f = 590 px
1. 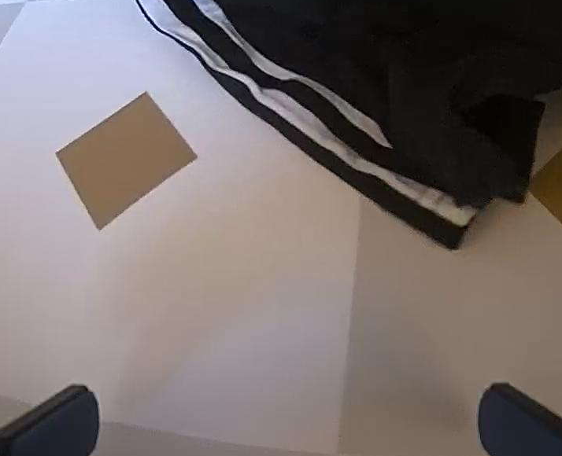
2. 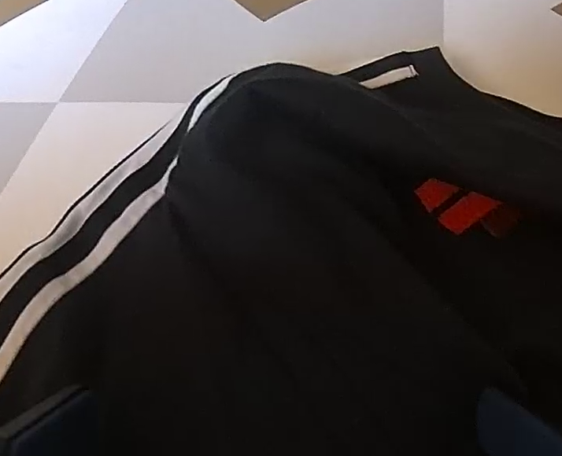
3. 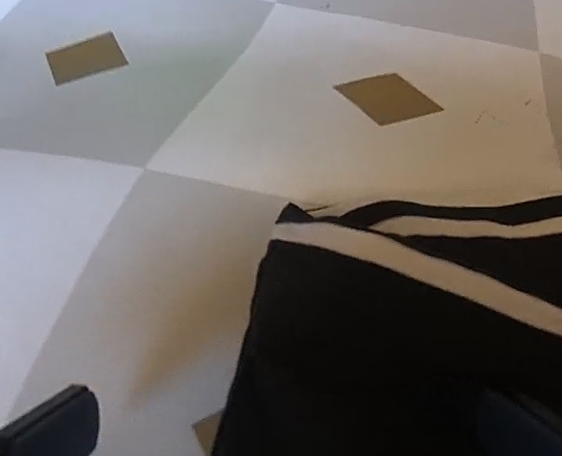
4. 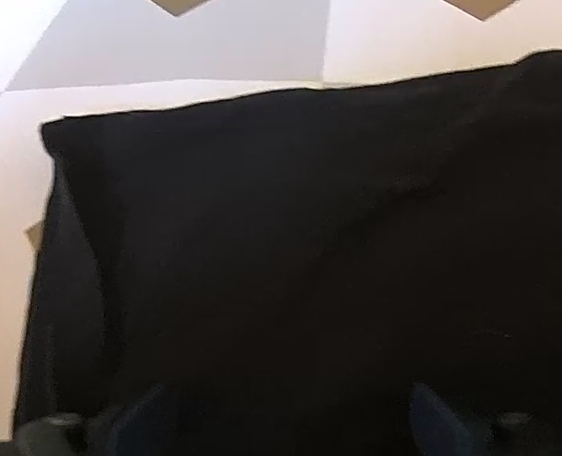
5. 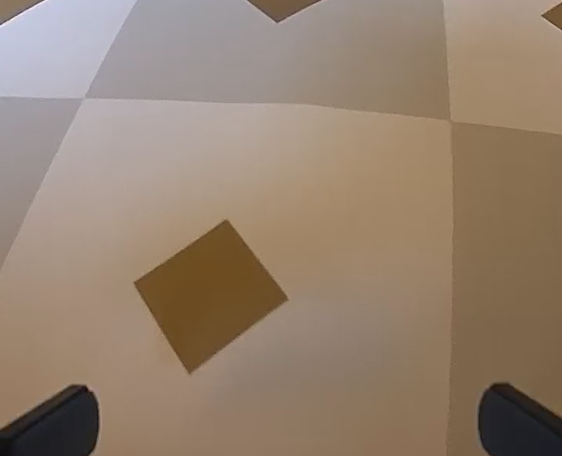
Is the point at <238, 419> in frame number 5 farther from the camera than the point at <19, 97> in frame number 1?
No.
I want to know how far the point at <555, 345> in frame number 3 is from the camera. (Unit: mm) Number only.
146
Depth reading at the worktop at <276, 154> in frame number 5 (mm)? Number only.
241
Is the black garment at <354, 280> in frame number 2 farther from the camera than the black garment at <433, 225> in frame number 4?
No.
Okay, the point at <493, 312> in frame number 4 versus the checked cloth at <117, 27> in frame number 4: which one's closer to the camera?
point at <493, 312> in frame number 4
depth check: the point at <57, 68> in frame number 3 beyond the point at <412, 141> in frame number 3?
Yes.
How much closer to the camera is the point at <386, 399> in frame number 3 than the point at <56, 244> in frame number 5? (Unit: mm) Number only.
75
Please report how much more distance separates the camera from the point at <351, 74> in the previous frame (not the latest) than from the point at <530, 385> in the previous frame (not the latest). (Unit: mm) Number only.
118
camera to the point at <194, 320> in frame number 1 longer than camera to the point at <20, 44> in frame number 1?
No.
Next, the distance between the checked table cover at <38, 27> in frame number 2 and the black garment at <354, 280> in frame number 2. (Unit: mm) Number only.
251
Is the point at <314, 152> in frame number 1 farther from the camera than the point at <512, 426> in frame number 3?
Yes.
